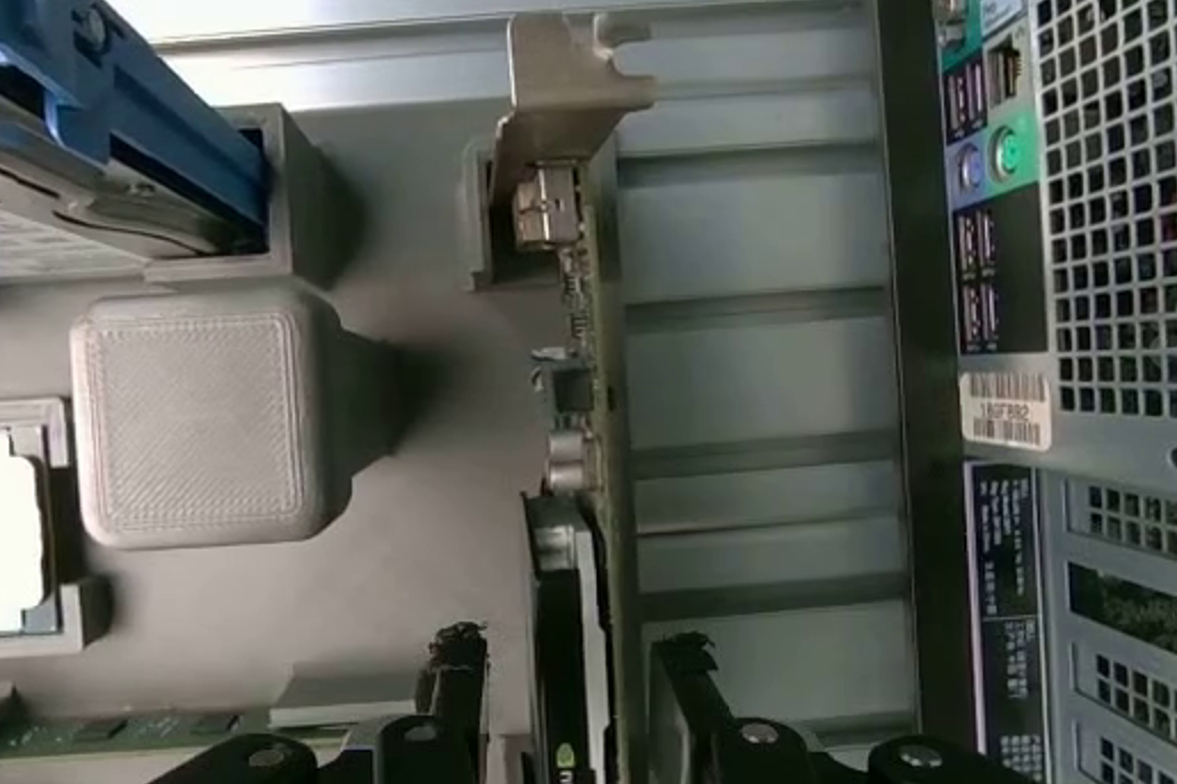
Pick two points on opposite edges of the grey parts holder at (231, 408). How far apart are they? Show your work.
Actual span ~ 2.9 cm
Opposite edges: (227, 286), (241, 541)
Apparent span = sqrt((241 - 227)**2 + (541 - 286)**2) = 255 px
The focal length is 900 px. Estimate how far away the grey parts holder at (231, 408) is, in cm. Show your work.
Distance = focal length * actual span / apparent span = 900 * 2.9 / 255 = 10.2 cm
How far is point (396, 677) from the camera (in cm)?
23.6
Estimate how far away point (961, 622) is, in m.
0.233
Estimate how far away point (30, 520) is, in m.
0.223
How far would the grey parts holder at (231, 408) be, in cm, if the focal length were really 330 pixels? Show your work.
Distance = focal length * actual span / apparent span = 330 * 2.9 / 255 = 3.8 cm
